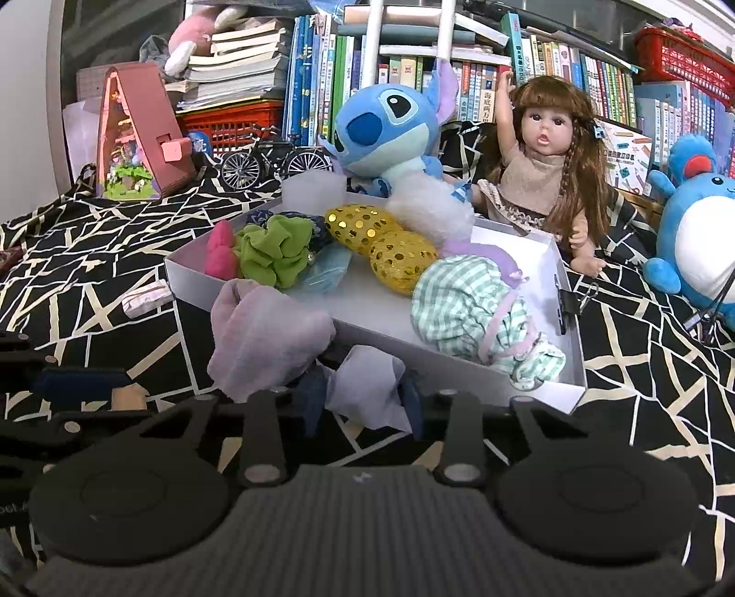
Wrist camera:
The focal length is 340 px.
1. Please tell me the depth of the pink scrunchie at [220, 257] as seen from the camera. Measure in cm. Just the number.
22.2
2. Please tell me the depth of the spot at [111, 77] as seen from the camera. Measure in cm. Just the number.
35.5
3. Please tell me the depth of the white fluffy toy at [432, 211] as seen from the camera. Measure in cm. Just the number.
26.9
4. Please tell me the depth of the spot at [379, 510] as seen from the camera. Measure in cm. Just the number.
4.6
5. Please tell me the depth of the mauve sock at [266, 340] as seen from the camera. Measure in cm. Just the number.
15.2
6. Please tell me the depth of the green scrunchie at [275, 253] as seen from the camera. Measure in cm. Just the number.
23.4
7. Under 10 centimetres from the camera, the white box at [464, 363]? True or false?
false
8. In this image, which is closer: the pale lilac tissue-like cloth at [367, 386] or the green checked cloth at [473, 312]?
pale lilac tissue-like cloth
